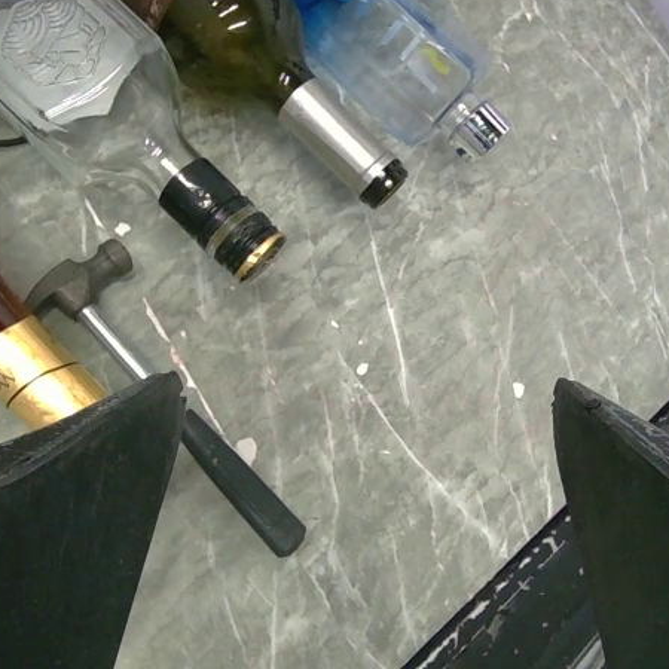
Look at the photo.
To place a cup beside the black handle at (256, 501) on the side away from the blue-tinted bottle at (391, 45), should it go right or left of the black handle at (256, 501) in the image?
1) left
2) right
1
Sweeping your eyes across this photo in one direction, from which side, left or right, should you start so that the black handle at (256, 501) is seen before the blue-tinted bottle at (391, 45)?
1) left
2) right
1
